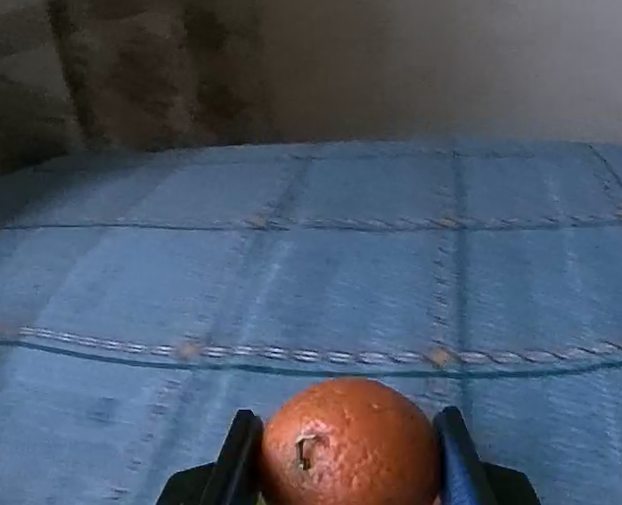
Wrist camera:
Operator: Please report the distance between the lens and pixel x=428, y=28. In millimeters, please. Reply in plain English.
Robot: 1020 millimeters.
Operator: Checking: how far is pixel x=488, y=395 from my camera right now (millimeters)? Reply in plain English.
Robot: Approximately 226 millimeters.
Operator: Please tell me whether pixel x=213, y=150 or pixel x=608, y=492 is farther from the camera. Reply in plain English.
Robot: Pixel x=213, y=150.
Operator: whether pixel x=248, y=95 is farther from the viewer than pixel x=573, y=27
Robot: Yes.
